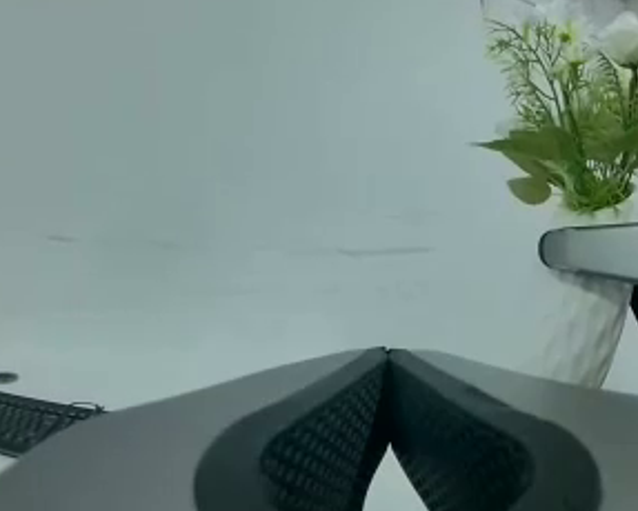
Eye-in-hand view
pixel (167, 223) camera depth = 35 inches
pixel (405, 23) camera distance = 39 inches
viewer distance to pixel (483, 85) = 42 inches
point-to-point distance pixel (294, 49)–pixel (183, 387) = 40 inches
